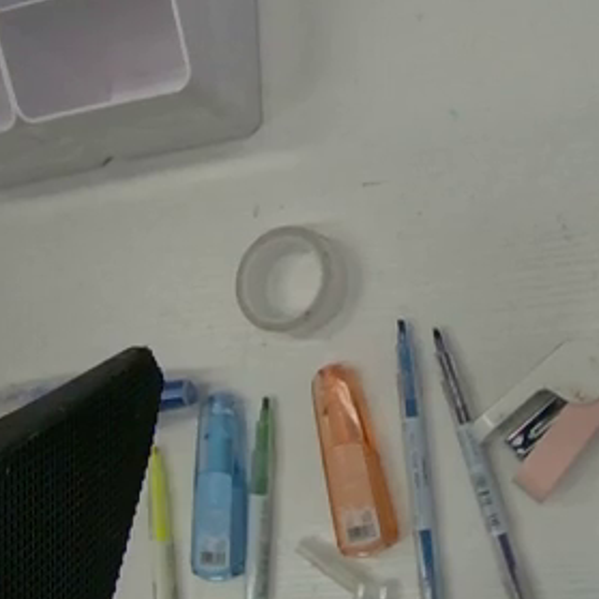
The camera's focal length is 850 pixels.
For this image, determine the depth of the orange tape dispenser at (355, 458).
approximately 37.7 centimeters

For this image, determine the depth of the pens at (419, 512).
approximately 36.9 centimeters

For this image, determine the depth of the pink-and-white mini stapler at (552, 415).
approximately 34.3 centimeters

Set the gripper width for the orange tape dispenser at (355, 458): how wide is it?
approximately 2.6 centimeters

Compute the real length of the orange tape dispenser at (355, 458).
approximately 8.6 centimeters

